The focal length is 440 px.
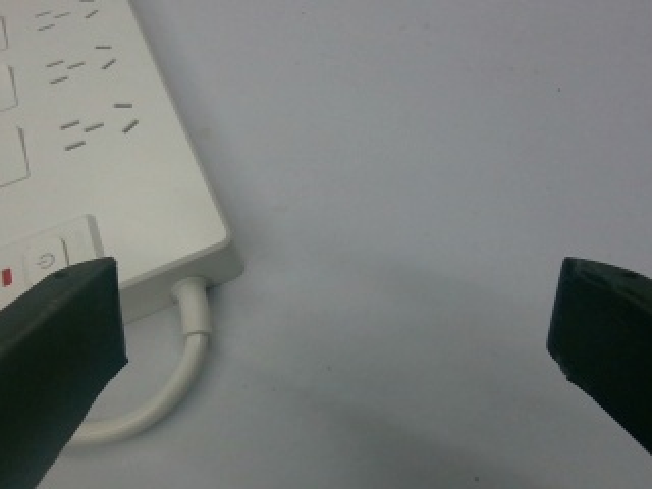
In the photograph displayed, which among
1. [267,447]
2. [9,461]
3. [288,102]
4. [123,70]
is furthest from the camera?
[288,102]

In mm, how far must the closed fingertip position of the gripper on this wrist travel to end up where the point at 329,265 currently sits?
61

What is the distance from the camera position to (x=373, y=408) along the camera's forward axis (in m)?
0.147

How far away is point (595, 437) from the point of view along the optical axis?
145 mm

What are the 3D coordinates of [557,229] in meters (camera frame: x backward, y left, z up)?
(-0.183, -0.091, 0.006)

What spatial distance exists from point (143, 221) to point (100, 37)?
114 mm

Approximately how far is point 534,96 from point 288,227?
0.451ft

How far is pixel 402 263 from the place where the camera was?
0.174m

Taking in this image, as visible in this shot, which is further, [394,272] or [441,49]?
[441,49]

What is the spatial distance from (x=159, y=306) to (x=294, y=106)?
0.116m

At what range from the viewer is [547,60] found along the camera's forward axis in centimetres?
23.3

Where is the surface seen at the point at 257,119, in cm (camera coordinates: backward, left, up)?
(-21.3, 3.3, 6.1)

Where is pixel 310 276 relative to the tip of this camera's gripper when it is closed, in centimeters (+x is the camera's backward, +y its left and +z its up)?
(-5.8, 0.6, -0.6)

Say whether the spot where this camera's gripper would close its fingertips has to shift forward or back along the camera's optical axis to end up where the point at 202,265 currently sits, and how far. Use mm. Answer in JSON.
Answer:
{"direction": "forward", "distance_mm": 41}

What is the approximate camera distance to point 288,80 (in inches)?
8.90

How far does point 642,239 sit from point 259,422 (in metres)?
0.161

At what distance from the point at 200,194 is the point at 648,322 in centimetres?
13.4

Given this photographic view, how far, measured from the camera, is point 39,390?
63 millimetres

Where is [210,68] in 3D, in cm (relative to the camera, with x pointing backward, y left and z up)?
(-23.1, 6.2, 9.4)

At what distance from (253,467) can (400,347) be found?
6.3 cm

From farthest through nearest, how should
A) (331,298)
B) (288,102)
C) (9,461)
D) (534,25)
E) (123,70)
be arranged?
(534,25) > (288,102) > (123,70) > (331,298) > (9,461)

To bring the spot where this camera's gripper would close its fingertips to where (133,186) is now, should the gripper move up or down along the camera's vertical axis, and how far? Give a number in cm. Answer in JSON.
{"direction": "up", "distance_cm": 2.8}

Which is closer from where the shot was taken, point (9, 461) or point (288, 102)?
point (9, 461)

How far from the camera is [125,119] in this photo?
0.179 metres

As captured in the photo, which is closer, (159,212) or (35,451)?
(35,451)

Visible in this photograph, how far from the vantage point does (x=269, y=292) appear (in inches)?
6.59

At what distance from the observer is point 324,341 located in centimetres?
15.8
